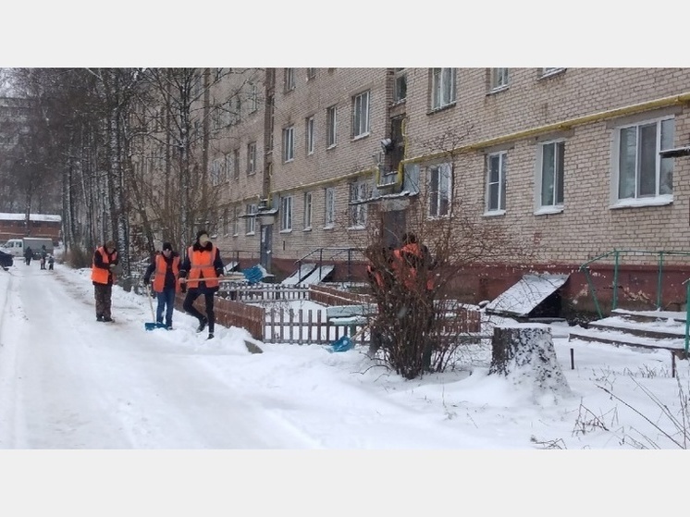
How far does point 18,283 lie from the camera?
2638 cm

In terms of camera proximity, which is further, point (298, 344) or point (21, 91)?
point (21, 91)

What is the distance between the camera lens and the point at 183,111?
2028 cm

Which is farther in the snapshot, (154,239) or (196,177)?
(154,239)

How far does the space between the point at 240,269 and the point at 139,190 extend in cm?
1266

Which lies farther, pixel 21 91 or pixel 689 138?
pixel 21 91

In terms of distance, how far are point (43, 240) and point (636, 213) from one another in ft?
190

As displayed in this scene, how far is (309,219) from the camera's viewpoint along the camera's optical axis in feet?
89.5

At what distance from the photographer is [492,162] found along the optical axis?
16469 mm

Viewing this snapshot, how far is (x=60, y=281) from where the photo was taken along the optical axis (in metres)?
27.7

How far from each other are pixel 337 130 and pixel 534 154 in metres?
11.2

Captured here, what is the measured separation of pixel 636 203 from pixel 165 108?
15682 millimetres

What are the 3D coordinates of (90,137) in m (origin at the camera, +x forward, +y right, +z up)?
(32.09, -11.41, 5.43)

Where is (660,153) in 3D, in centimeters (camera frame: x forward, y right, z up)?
(1057, 466, 156)

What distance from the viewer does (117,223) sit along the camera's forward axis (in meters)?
24.4

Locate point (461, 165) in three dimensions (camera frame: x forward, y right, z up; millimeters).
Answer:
(16906, 2739, 2204)

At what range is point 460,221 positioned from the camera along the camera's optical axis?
741 cm

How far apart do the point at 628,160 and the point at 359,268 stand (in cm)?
631

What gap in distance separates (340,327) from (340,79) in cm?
1569

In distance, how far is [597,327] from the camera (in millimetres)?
11172

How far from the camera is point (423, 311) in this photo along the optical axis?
7.28m

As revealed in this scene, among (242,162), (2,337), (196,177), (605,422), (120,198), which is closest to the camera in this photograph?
(605,422)

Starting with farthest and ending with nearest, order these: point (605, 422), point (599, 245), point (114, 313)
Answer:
1. point (114, 313)
2. point (599, 245)
3. point (605, 422)
